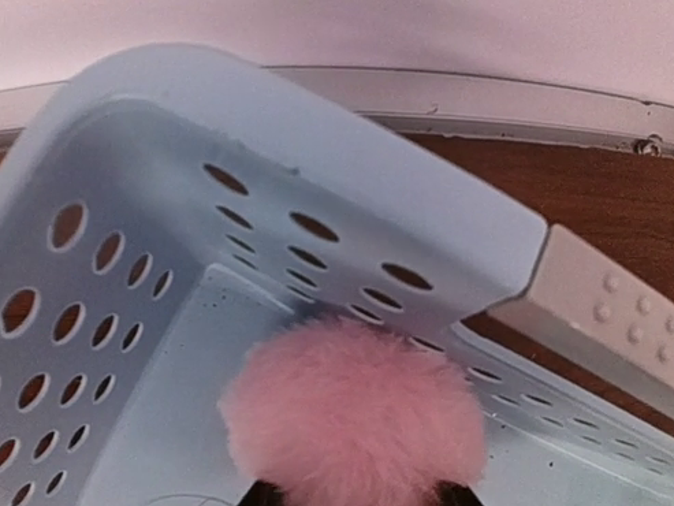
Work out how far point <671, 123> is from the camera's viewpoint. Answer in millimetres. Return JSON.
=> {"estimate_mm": 180}
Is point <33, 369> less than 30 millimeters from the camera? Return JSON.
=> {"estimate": false}
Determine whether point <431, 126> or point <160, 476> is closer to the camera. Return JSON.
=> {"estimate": "point <160, 476>"}
